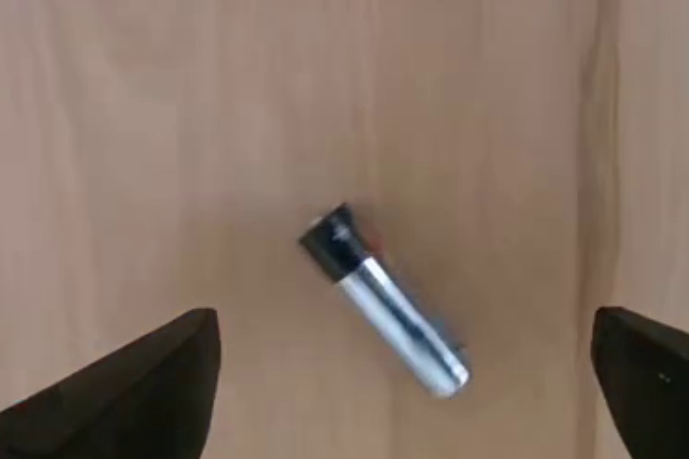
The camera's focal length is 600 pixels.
1. Depth reading at the silvery battery at 385,301?
13.4 cm
2. State the lateral offset of the silvery battery at 385,301 with respect to the gripper tips.
Left: 0.5 cm
